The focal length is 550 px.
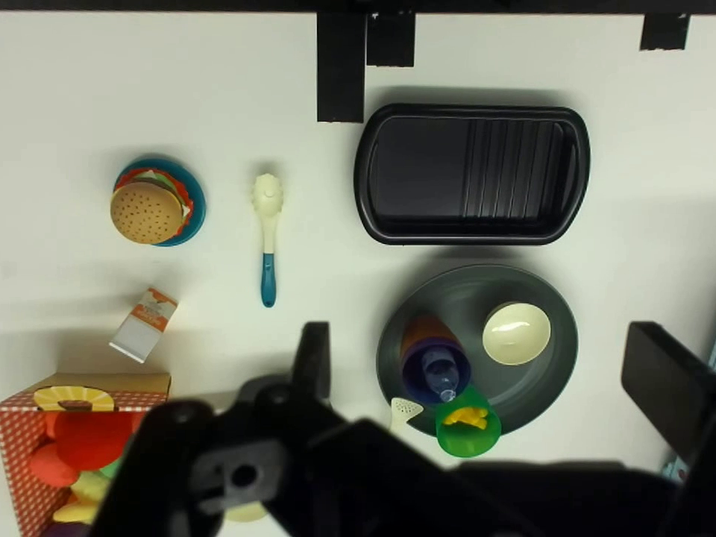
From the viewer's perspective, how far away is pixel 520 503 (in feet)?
0.284

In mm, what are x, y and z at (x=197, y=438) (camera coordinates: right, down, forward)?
(-30, 31, 102)

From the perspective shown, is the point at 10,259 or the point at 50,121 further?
the point at 10,259

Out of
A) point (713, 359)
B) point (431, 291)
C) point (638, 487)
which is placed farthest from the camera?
point (713, 359)

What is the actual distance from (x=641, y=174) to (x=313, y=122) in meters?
0.382

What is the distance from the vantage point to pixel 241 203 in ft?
2.032

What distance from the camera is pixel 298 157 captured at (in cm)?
60.3

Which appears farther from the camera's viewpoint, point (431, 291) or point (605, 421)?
point (605, 421)

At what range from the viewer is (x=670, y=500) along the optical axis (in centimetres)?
8.0

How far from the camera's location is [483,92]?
587mm

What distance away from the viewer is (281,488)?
0.386 ft

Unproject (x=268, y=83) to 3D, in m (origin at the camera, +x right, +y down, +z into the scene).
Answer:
(-0.093, -0.193, 0.573)

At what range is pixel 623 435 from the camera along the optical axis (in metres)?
0.778

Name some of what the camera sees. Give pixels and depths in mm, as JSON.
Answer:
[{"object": "spoon", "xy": [268, 224], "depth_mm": 619}, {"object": "grey plate", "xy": [534, 388], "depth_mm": 711}, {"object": "black baking tray", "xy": [415, 167], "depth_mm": 606}, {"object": "toy burger", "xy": [148, 212], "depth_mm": 550}, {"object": "toy-food basket", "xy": [12, 462], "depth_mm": 623}, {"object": "small carton", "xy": [145, 324], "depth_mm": 584}]

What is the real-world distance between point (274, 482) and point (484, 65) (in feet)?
1.803

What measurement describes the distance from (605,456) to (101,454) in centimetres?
67.2

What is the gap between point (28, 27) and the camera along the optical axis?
0.543 metres

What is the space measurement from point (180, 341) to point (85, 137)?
0.257 metres
